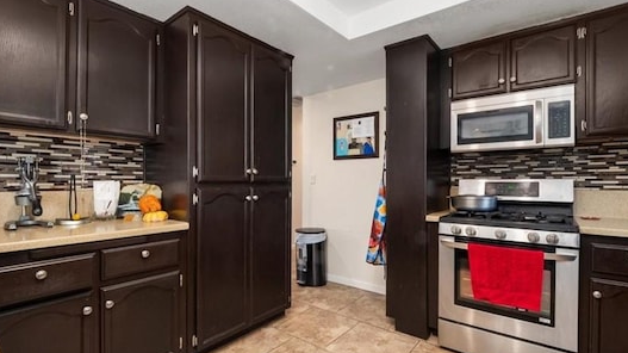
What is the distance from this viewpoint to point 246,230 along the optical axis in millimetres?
2350

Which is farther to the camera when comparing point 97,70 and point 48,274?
point 97,70

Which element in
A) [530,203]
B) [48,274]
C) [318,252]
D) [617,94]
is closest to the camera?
[48,274]

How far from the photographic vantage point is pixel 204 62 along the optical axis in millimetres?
2134

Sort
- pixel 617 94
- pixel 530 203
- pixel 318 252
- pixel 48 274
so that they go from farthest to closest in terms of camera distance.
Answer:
pixel 318 252
pixel 530 203
pixel 617 94
pixel 48 274

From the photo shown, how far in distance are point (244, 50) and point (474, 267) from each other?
7.07ft

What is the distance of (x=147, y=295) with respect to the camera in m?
1.88

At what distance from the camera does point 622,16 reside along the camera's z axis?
181 cm

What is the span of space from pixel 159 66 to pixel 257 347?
6.60ft

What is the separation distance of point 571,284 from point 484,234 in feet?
1.68

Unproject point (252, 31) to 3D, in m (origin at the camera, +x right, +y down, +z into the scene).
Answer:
(-0.44, -1.04, 2.38)

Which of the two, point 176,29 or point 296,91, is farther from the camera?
point 296,91

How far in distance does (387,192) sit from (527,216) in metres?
0.97

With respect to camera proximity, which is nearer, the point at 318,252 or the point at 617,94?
the point at 617,94

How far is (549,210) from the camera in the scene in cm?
220

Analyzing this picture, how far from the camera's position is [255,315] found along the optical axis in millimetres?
2406

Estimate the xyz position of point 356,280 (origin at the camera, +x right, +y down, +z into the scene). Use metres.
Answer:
(0.47, 1.12, 3.44)

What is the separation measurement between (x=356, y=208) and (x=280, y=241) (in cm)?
113

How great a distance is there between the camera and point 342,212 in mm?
3575

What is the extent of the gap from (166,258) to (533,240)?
215 cm

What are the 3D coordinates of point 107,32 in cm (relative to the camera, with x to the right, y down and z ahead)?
(-123, -86, 205)

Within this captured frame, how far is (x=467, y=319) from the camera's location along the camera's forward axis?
2047 mm

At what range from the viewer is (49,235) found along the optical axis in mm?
1623
